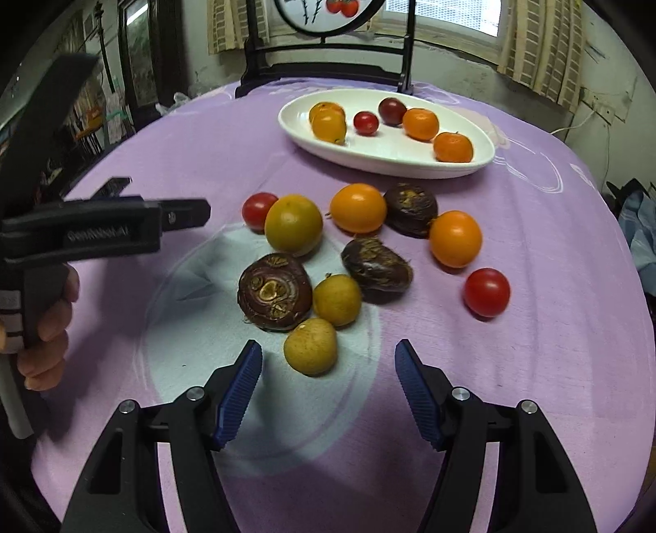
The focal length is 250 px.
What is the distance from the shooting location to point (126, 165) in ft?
0.88

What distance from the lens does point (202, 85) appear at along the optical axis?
1.04m

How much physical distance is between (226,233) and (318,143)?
4.06 inches

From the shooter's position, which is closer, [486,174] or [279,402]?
[279,402]

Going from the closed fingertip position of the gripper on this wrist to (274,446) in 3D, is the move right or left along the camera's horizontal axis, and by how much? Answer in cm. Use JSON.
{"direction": "left", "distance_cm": 2.8}

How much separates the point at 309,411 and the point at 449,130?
35.7 centimetres

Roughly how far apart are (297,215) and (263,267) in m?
0.04

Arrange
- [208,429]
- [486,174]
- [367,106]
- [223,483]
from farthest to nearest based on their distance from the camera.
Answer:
1. [367,106]
2. [486,174]
3. [223,483]
4. [208,429]

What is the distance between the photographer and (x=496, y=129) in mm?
295

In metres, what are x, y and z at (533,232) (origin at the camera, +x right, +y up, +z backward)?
(0.190, 0.044, -0.176)

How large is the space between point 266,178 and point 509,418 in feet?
0.79

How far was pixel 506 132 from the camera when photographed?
11.61 inches

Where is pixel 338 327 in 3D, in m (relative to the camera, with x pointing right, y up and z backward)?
(0.005, -0.026, -0.138)

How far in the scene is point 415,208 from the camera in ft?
0.53

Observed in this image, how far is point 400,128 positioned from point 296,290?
0.27 meters

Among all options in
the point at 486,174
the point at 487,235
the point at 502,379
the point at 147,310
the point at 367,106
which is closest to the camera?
the point at 502,379

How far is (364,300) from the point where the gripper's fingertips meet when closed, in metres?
0.04

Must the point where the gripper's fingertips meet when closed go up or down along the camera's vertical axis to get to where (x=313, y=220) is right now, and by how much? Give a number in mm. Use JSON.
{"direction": "up", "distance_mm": 71}

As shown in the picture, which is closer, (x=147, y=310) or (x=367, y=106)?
(x=147, y=310)

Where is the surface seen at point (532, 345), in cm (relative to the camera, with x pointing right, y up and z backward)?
(13.4, -4.3, -12.2)

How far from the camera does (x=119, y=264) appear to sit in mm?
165

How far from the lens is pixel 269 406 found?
0.11 meters

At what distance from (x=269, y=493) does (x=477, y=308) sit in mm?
151

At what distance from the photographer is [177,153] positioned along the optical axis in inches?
10.41

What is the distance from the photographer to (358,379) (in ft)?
0.40

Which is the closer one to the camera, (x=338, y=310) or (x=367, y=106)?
(x=338, y=310)

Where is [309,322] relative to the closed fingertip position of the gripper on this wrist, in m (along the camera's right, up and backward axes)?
(-0.011, 0.016, 0.011)
